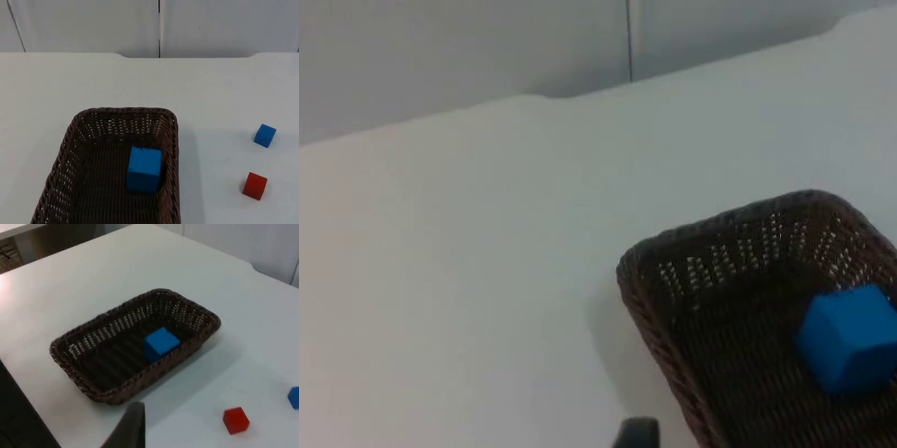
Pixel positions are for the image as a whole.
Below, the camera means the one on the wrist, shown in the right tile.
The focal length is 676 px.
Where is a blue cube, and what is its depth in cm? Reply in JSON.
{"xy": [852, 339], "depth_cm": 44.2}
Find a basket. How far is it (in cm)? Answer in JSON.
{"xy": [669, 365], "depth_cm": 42.8}
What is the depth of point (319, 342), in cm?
52.3
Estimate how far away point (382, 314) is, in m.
0.541
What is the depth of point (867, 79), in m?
0.778
